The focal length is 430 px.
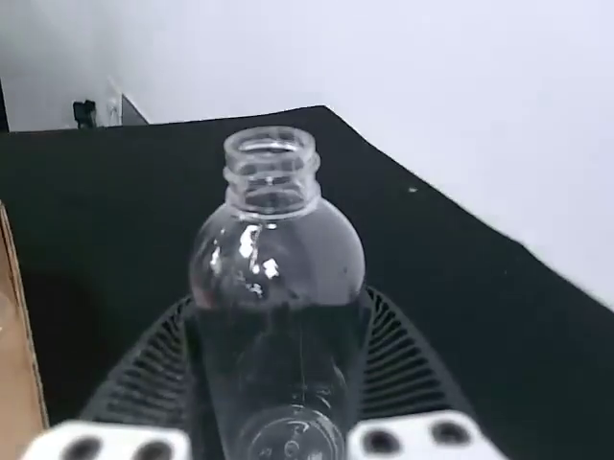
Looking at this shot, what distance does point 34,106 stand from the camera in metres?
1.467

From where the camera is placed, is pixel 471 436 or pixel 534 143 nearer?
pixel 471 436

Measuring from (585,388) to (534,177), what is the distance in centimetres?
17.8

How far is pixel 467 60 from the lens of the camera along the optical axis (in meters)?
0.378

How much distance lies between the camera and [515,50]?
0.347m

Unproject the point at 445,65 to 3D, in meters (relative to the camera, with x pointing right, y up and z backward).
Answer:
(0.130, 0.145, -0.395)

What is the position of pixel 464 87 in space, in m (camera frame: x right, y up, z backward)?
(0.144, 0.122, -0.385)

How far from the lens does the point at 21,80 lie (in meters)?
1.390

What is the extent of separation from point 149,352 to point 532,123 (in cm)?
35.1

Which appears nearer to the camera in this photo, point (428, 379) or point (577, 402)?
point (428, 379)

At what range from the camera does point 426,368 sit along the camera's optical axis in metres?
0.092

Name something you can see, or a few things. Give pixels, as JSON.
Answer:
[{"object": "uncapped bottle", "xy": [276, 241]}]

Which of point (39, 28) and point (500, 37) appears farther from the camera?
point (39, 28)

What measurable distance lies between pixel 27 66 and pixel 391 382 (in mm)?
1656

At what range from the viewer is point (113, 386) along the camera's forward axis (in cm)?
8.7

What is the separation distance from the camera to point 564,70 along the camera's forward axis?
331mm

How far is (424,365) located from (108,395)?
64mm

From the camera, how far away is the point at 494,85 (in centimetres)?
36.5
